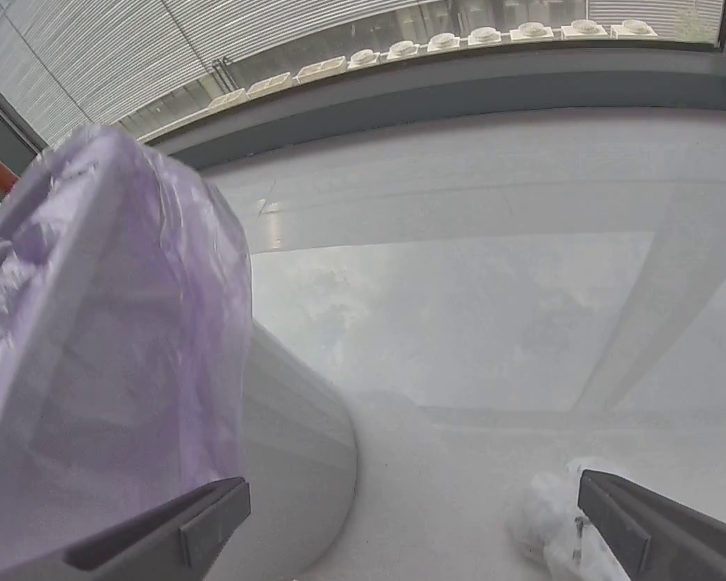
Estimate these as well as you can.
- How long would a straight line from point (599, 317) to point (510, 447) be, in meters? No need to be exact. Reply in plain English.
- distance from point (599, 317) to point (510, 447) is roughly 0.12 meters
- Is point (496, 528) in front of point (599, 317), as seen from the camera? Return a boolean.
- True
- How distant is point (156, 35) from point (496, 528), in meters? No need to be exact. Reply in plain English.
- Measured in 3D, the distance from point (496, 528) to point (156, 35) is 0.77 meters.
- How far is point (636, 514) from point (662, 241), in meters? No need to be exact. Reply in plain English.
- Measured in 3D, the distance from point (636, 514) to point (662, 241) is 0.29 meters.
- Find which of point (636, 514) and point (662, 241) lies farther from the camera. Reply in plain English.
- Comparing point (662, 241) and point (636, 514), the more distant object is point (662, 241).
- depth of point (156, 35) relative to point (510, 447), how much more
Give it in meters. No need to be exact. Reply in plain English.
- Depth-wise, point (156, 35) exceeds point (510, 447) by 0.27 meters.
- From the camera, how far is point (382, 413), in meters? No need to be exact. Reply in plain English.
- Point (382, 413) lies at roughly 0.27 meters from the camera.
